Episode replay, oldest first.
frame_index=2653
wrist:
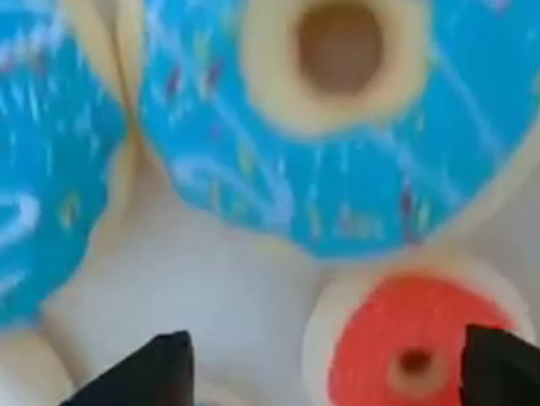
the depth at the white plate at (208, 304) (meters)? 0.158
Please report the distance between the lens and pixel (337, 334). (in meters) 0.143
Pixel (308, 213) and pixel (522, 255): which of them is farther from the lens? pixel (522, 255)
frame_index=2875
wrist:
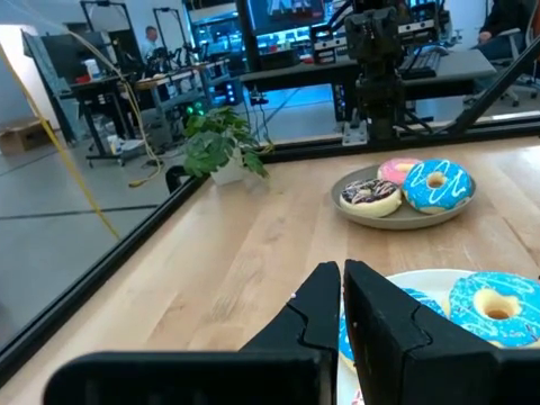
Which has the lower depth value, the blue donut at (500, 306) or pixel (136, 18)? blue donut at (500, 306)
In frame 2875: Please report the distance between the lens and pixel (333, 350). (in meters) 0.061
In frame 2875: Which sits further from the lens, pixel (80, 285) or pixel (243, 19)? pixel (243, 19)
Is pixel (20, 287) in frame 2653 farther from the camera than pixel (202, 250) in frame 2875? no
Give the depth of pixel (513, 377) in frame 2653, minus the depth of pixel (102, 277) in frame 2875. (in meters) -0.392
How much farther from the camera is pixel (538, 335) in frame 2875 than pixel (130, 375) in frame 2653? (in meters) 0.142
